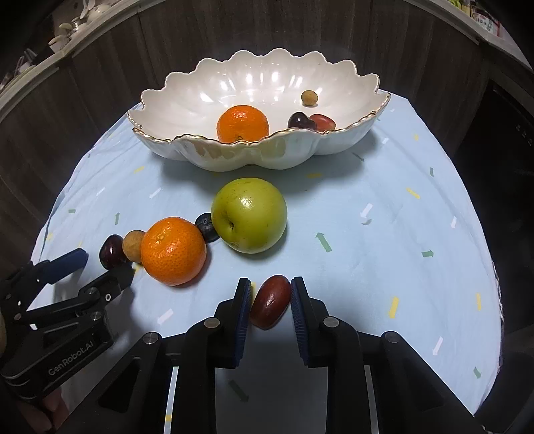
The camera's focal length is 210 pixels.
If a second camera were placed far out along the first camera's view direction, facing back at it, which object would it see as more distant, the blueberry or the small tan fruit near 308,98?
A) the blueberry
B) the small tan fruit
A) the blueberry
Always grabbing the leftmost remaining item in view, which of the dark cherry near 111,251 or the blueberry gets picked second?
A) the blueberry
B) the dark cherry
A) the blueberry
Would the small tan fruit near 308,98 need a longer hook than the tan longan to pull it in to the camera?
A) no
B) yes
B) yes
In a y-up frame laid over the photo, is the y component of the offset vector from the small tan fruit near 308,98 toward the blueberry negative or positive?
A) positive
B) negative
B) negative
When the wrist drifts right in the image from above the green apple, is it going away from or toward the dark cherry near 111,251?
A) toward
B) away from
B) away from
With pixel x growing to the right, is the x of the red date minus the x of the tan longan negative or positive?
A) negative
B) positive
B) positive
